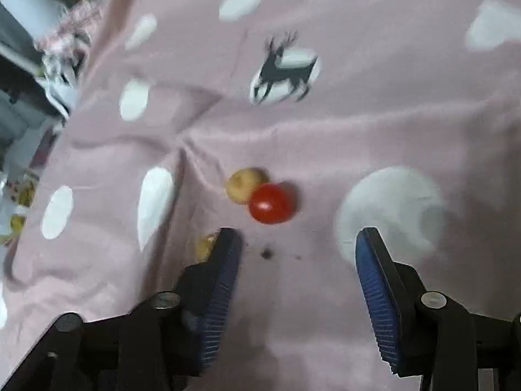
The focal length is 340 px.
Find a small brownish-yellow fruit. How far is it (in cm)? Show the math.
Pixel: (242, 182)
Edge pixels: (230, 198), (258, 169)
Apparent size = √((258 - 230)² + (198 - 169)²) = 40 px
True size ≈ 2.9 cm
Depth = focal length × true size / apparent size = 340 × 2.9 / 40 = 24.6 cm
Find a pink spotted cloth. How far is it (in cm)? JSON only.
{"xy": [426, 10], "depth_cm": 27.3}
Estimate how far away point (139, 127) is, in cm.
34.6
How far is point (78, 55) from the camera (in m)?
0.543
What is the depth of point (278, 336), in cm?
18.1
